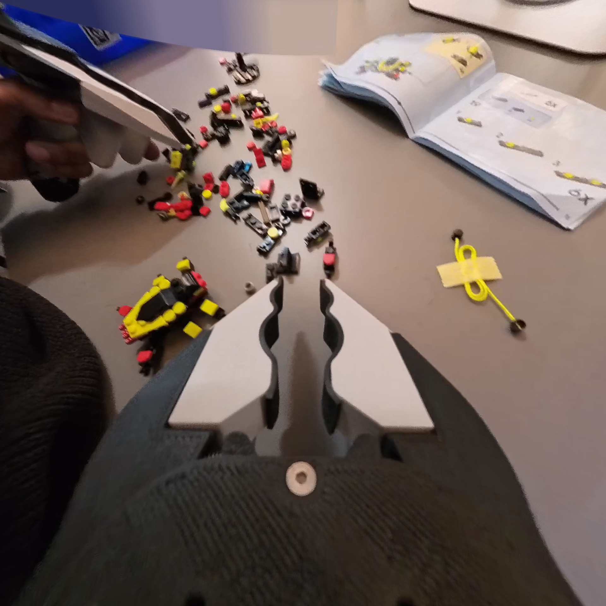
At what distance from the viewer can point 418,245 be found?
0.584 feet

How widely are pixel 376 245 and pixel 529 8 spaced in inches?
11.87

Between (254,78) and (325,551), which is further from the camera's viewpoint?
(254,78)

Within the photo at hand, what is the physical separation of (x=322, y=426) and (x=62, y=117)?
0.29m

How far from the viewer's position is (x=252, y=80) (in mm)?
295

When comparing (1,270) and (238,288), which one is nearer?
(238,288)

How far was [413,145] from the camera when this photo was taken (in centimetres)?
21.3

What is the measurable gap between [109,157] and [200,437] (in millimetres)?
254

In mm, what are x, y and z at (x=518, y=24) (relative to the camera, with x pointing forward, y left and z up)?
(241, -204, 263)

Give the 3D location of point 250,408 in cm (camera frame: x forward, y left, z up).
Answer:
(6.7, 1.4, -2.8)

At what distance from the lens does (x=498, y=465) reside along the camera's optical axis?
56 millimetres

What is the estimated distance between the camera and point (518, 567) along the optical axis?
40 millimetres

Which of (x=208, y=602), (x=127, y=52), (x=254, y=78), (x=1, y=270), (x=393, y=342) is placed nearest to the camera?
(x=208, y=602)

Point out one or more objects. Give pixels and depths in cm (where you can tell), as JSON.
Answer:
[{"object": "taped yellow cord", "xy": [472, 275]}, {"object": "open instruction booklet", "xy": [475, 108], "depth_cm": 20.9}, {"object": "grey table", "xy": [410, 229], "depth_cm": 18.4}, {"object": "partly built yellow-and-black model", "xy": [164, 308], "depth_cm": 17.1}]

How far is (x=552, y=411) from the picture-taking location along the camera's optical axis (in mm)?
128

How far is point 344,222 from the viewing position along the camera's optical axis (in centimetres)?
19.7

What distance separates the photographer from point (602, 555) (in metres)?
0.11

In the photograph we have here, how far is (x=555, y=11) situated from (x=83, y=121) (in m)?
0.43
